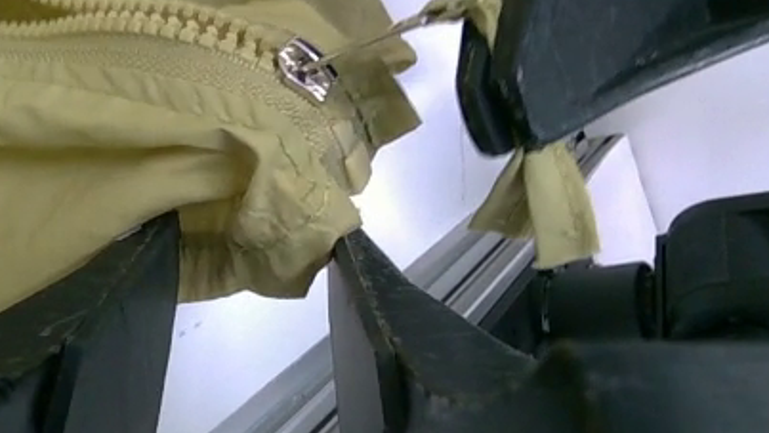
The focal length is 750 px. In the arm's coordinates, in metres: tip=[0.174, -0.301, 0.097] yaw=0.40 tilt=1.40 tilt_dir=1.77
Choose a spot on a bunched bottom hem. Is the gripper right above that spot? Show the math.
Bunched bottom hem: pixel (279, 193)
Going straight down, the gripper lands at: (248, 237)
Error right in the picture ~ -0.014 m (measured in the arm's xy plane; from this camera angle, the point appears right of the landing spot)
Error up in the picture ~ 0.000 m
Picture right, in the arm's axes = (cos(yaw), sin(yaw)) = (cos(0.40), sin(0.40)) = (0.921, 0.389)
Picture up, in the arm's axes = (-sin(yaw), cos(yaw)) = (-0.389, 0.921)
Move = error right * picture right + error up * picture up = -0.014 * (0.921, 0.389) + 0.000 * (-0.389, 0.921) = (-0.013, -0.005) m
New position = tip + move = (0.174, -0.301) + (-0.013, -0.005) = (0.161, -0.306) m
Distance to move = sqrt((-0.013)**2 + (-0.005)**2) = 0.014 m
Lined up (within 0.02 m)? 0.014 < 0.02, so yes
